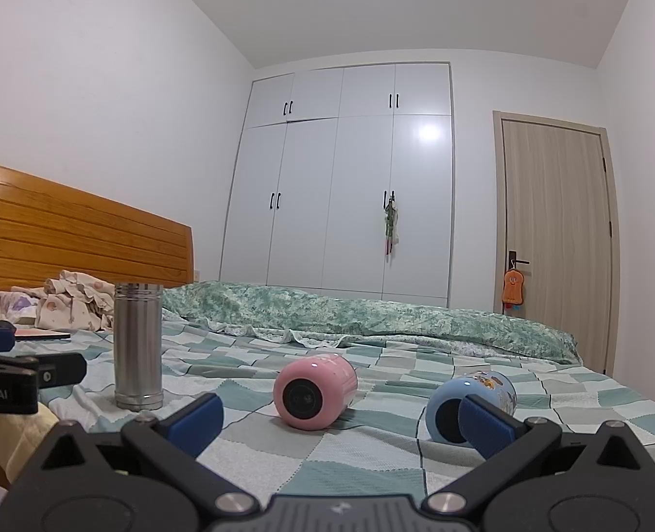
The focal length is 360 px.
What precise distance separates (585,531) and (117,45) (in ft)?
8.037

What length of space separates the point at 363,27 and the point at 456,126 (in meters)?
1.123

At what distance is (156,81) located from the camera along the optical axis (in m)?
1.966

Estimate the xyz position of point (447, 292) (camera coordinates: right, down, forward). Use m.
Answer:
(0.783, 0.161, 2.267)

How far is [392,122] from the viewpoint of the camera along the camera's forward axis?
2563mm

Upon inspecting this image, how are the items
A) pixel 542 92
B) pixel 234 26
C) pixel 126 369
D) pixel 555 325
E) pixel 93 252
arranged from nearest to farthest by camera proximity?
pixel 126 369
pixel 93 252
pixel 555 325
pixel 542 92
pixel 234 26

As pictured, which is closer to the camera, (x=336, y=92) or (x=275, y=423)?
(x=275, y=423)

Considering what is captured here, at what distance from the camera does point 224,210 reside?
2.866m

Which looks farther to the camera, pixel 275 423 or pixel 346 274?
pixel 346 274

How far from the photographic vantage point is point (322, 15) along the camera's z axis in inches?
92.81

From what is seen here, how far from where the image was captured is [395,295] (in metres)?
2.369

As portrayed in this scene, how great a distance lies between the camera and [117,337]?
0.366 metres

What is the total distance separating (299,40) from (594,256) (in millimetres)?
2840

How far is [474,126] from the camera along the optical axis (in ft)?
7.771

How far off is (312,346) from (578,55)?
3.072 meters

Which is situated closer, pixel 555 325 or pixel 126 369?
pixel 126 369

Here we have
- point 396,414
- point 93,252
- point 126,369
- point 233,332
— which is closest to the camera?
point 126,369

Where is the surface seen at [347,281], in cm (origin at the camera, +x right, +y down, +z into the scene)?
(13.5, 10.3, 249.0)

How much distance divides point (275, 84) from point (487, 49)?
185.7cm

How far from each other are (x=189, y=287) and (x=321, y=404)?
1416 mm

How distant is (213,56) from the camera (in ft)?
8.110

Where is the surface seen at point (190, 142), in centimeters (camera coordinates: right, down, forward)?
(-99.0, -91.9, 239.4)

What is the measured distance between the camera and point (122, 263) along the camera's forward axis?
69.43 inches
